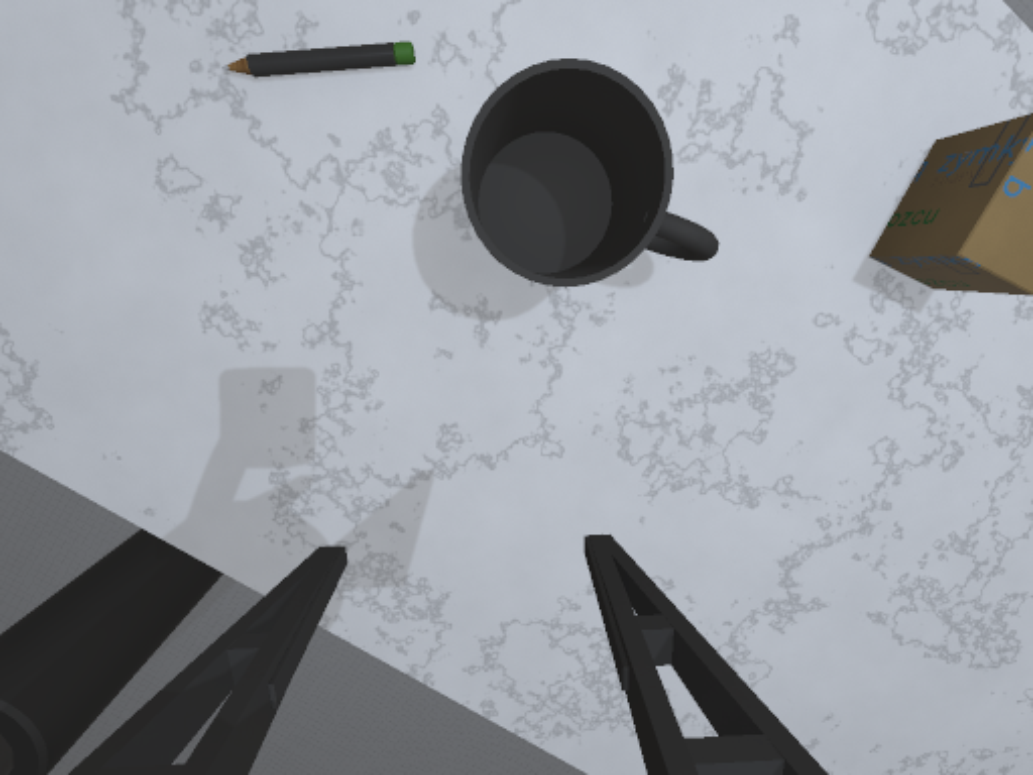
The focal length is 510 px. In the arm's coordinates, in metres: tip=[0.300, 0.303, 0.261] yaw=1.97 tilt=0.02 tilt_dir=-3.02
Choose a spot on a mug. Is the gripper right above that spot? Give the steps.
Mug: pixel (574, 176)
Spot straight below the gripper: (485, 374)
Gap right in the image ~ 0.050 m
Gap up in the image ~ 0.103 m
Image right, in the arm's axes = (cos(yaw), sin(yaw)) = (cos(1.97), sin(1.97)) = (-0.389, 0.921)
Image up, in the arm's axes = (-sin(yaw), cos(yaw)) = (-0.921, -0.389)
Move = gap right * image right + gap up * image up = 0.050 * (-0.389, 0.921) + 0.103 * (-0.921, -0.389) = (-0.114, 0.006) m
Target = tip + move = (0.300, 0.303) + (-0.114, 0.006) = (0.186, 0.309) m
Length of the move = sqrt((-0.114)**2 + 0.006**2) = 0.114 m
Lined up (within 0.02 m)? 0.114 >= 0.02, so no
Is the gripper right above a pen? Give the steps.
Pen: pixel (325, 59)
Spot straight below the gripper: (485, 374)
Gap right in the image ~ -0.068 m
Gap up in the image ~ 0.156 m
Image right, in the arm's axes = (cos(yaw), sin(yaw)) = (cos(1.97), sin(1.97)) = (-0.389, 0.921)
Image up, in the arm's axes = (-sin(yaw), cos(yaw)) = (-0.921, -0.389)
Move = gap right * image right + gap up * image up = -0.068 * (-0.389, 0.921) + 0.156 * (-0.921, -0.389) = (-0.117, -0.123) m
Target = tip + move = (0.300, 0.303) + (-0.117, -0.123) = (0.183, 0.180) m
Length of the move = sqrt((-0.117)**2 + (-0.123)**2) = 0.170 m
Lined up (within 0.02 m)? 0.170 >= 0.02, so no
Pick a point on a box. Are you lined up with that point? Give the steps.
Box: pixel (969, 214)
Spot straight below the gripper: (485, 374)
Gap right in the image ~ 0.221 m
Gap up in the image ~ 0.076 m
Image right, in the arm's axes = (cos(yaw), sin(yaw)) = (cos(1.97), sin(1.97)) = (-0.389, 0.921)
Image up, in the arm's axes = (-sin(yaw), cos(yaw)) = (-0.921, -0.389)
Move = gap right * image right + gap up * image up = 0.221 * (-0.389, 0.921) + 0.076 * (-0.921, -0.389) = (-0.156, 0.174) m
Target = tip + move = (0.300, 0.303) + (-0.156, 0.174) = (0.144, 0.477) m
Length of the move = sqrt((-0.156)**2 + 0.174**2) = 0.234 m
Lined up (within 0.02 m)? 0.234 >= 0.02, so no
